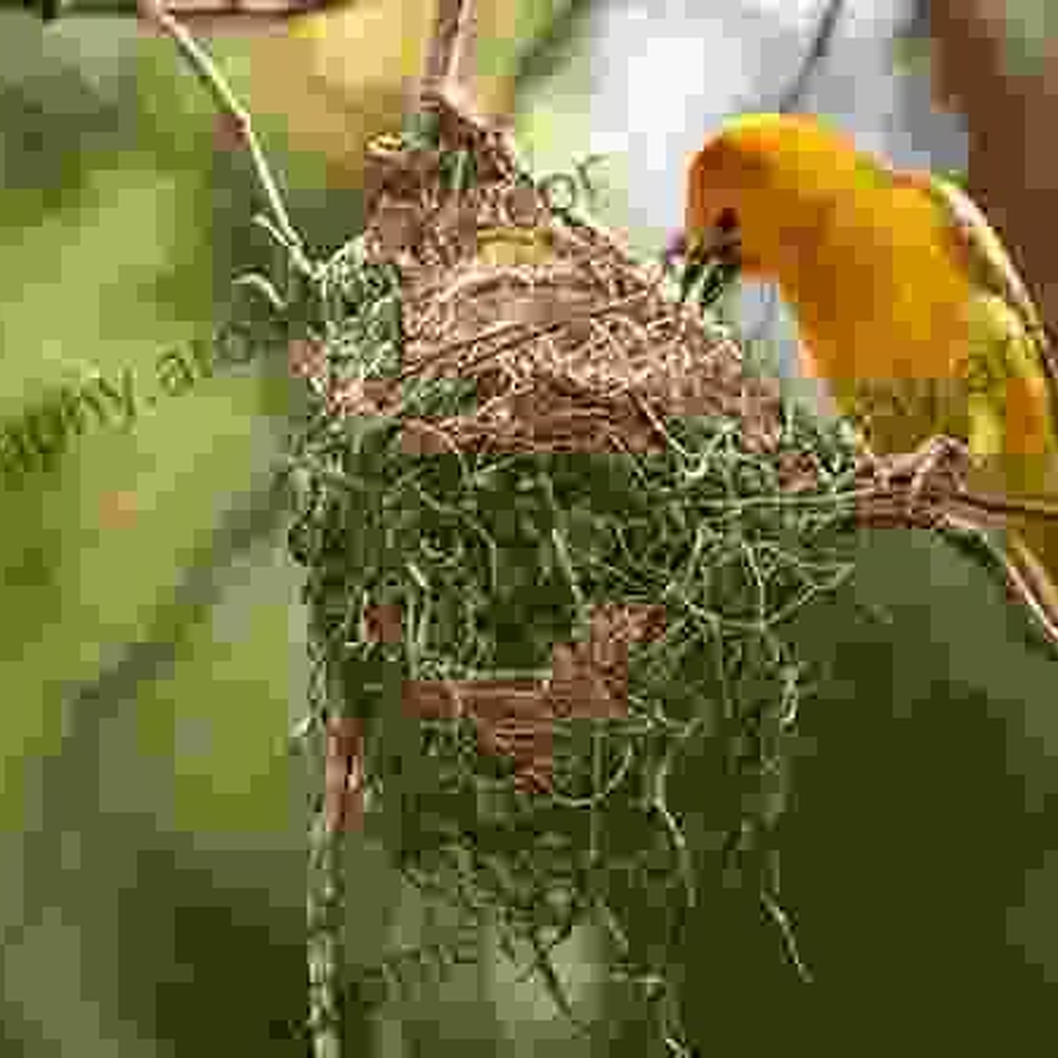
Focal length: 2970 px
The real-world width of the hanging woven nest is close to 97 millimeters.
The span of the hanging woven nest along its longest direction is 165 millimeters.
